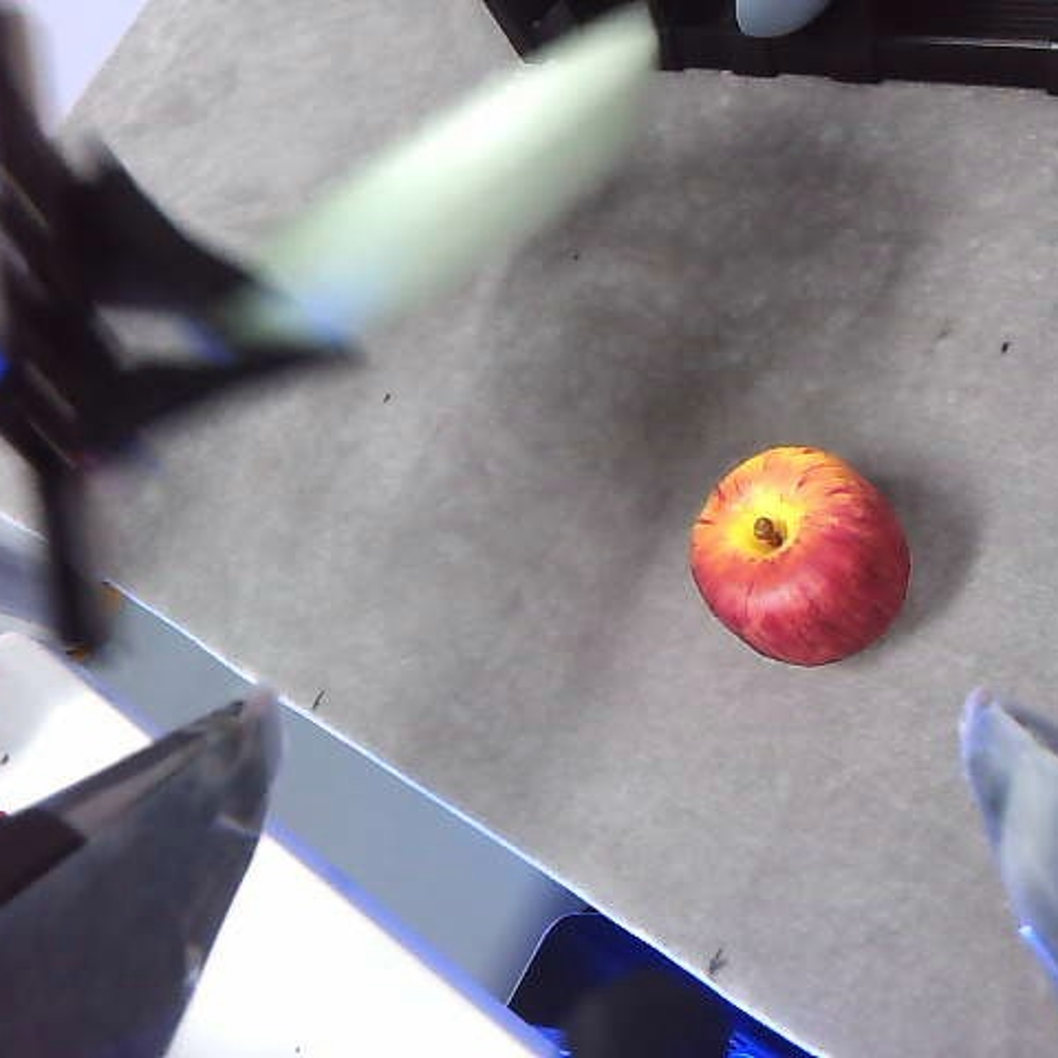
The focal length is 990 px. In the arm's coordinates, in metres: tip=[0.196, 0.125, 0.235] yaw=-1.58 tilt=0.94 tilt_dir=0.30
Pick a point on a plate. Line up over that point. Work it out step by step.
Plate: at (457, 175)
Where the gripper would land: (894, 930)
Error right in the picture: about -0.070 m
Error up in the picture: about 0.173 m
Picture right, in the arm's axes = (cos(yaw), sin(yaw)) = (cos(-1.58), sin(-1.58)) = (-0.009, -1.000)
Picture up, in the arm's axes = (-sin(yaw), cos(yaw)) = (1.000, -0.009)
Move = error right * picture right + error up * picture up = -0.070 * (-0.009, -1.000) + 0.173 * (1.000, -0.009) = (0.174, 0.068) m
Target = tip + move = (0.196, 0.125) + (0.174, 0.068) = (0.370, 0.193) m
Distance to move = sqrt(0.174^2 + 0.068^2) = 0.187 m
Lined up before moving (within 0.02 m)? 0.187 >= 0.02, so no
